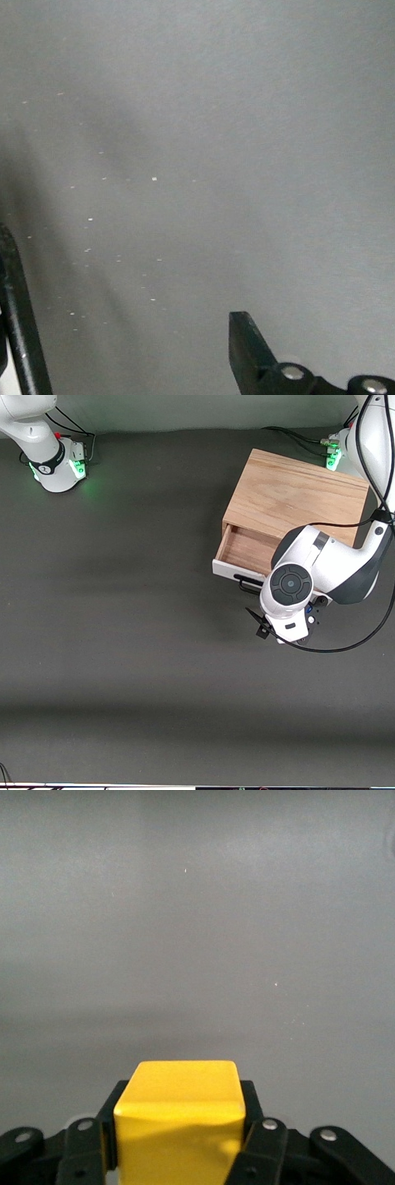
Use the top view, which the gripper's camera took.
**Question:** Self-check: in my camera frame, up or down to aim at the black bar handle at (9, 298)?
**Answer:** up

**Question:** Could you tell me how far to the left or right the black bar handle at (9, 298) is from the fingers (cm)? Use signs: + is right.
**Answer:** -4

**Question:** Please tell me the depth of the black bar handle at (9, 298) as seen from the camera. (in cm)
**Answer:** 14

